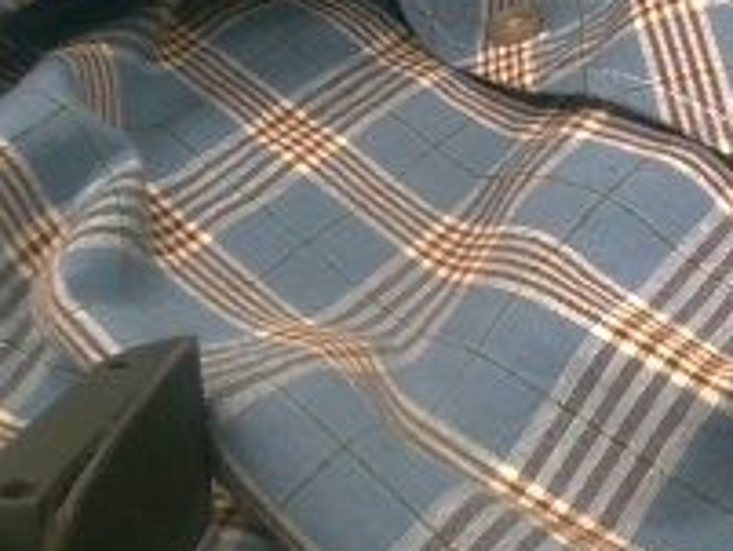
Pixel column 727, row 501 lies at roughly 93 millimeters from the camera.
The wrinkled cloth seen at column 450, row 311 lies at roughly 125 millimeters from the camera.
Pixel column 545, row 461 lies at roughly 98 millimeters from the camera.
